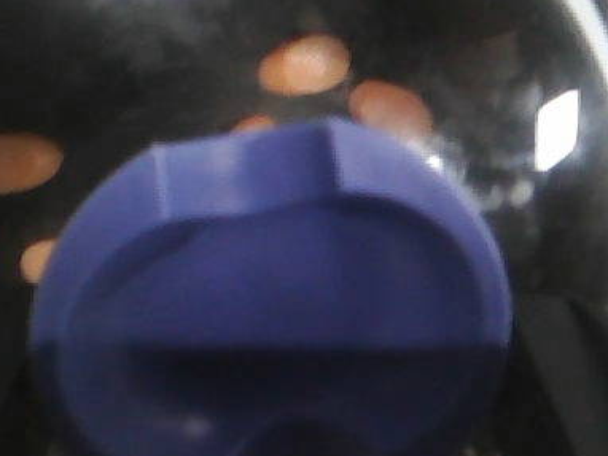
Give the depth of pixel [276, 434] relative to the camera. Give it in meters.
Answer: 0.091 meters, roughly.
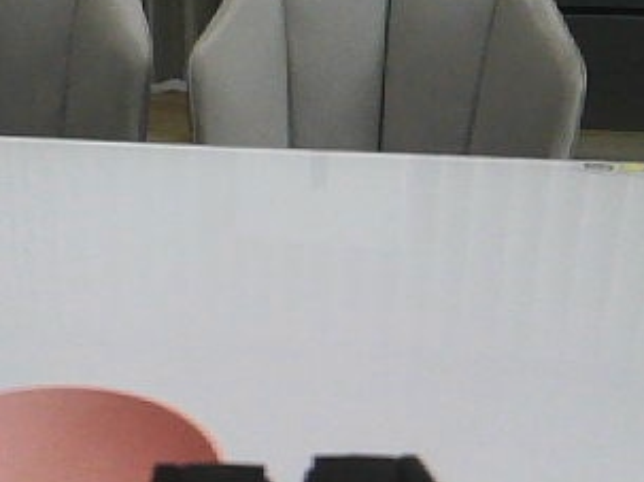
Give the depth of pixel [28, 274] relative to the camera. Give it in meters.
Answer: 0.658 meters, roughly.
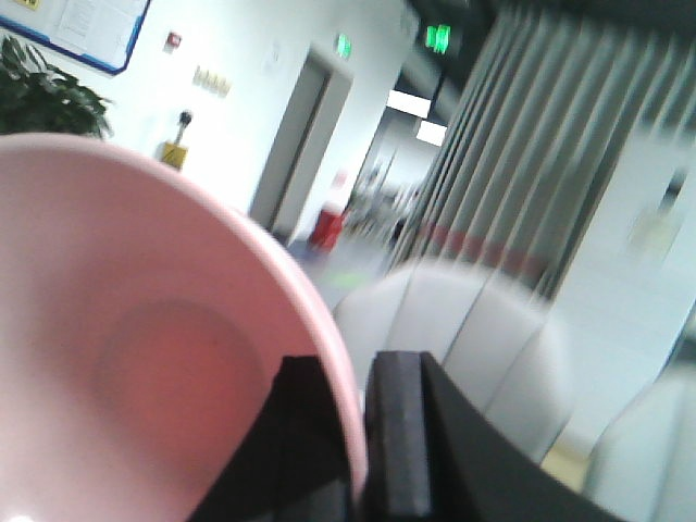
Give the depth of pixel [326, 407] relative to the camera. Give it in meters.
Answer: 0.101 meters, roughly.
